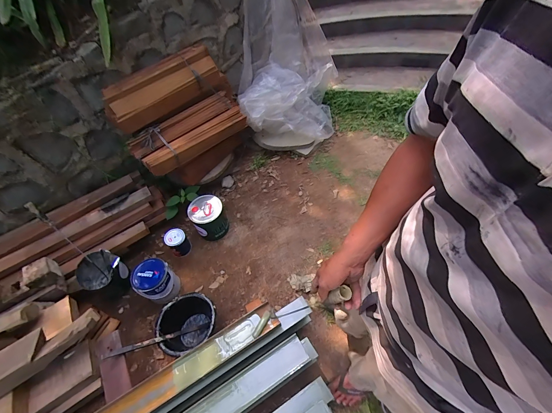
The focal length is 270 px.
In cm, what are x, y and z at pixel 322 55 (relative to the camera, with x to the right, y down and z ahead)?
(38.8, -126.5, 223.9)

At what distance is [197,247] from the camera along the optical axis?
1.531 m

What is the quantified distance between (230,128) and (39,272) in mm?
1125

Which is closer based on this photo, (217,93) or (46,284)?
(46,284)

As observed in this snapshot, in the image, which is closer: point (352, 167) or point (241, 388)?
point (241, 388)

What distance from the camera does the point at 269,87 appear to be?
1832 millimetres

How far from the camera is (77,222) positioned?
4.433 feet

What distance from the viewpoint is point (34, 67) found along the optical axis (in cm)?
121.3

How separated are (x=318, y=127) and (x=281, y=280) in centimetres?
116.8

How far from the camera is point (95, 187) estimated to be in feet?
5.280

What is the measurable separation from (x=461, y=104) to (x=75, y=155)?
175.5cm

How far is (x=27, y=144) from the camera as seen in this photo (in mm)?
1302

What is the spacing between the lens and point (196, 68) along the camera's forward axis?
1.449 metres

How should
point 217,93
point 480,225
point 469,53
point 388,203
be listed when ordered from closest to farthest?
point 480,225
point 469,53
point 388,203
point 217,93

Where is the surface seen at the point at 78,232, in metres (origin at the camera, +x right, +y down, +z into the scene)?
(-0.991, 0.130, 1.341)

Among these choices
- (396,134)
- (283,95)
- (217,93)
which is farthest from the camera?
(396,134)

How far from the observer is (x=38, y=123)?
1.273 m

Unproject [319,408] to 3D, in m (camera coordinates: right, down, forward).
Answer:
(0.129, 0.604, 0.798)

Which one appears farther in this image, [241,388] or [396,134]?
[396,134]

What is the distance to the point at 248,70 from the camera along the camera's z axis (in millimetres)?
1924

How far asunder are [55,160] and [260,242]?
1.179 m

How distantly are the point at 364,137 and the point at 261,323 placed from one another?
157.7 cm

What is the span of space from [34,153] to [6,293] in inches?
26.62
